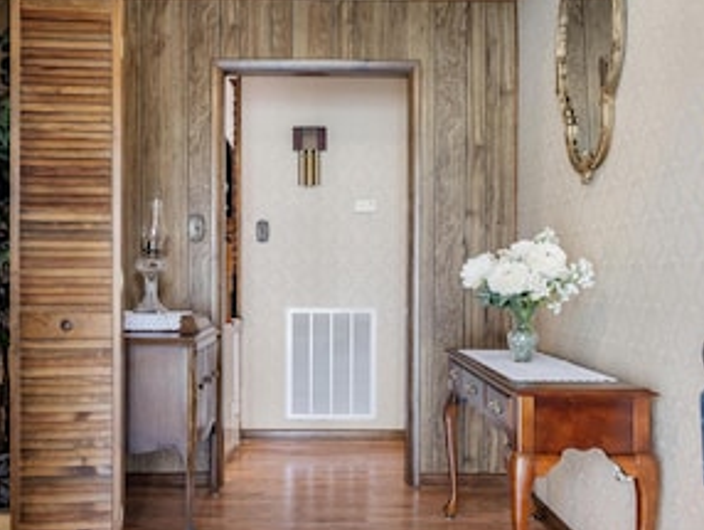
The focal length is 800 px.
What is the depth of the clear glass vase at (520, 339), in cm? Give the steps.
Edge pixels: (523, 308), (522, 363)
True size ≈ 20.1 cm
Size in the image = √((523 − 522)² + (363 − 308)²) = 55 px
Depth = focal length × true size ÷ size in the image = 800 × 20.1 ÷ 55 = 292.4 cm
